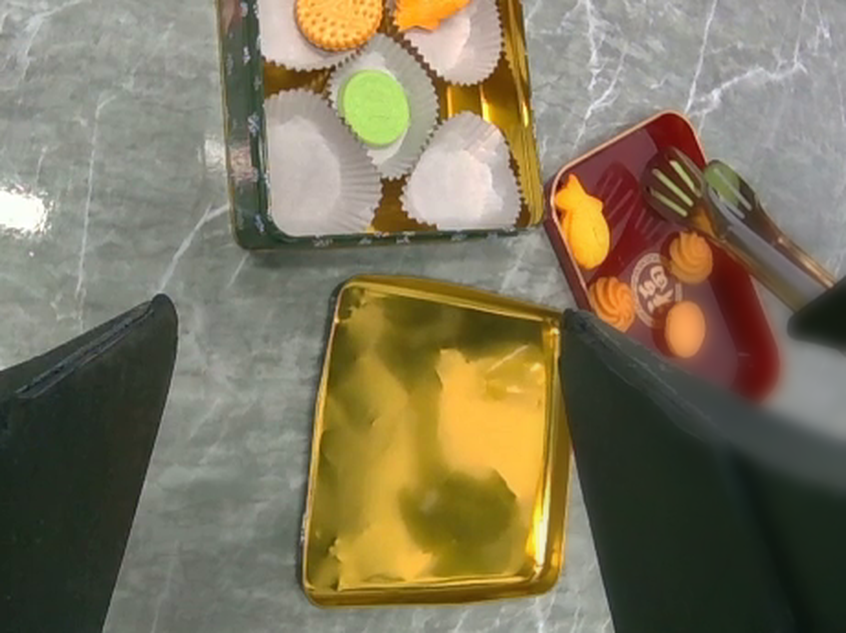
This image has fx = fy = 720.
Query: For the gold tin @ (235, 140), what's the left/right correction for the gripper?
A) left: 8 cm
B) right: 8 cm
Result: A
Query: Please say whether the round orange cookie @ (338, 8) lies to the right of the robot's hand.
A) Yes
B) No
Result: B
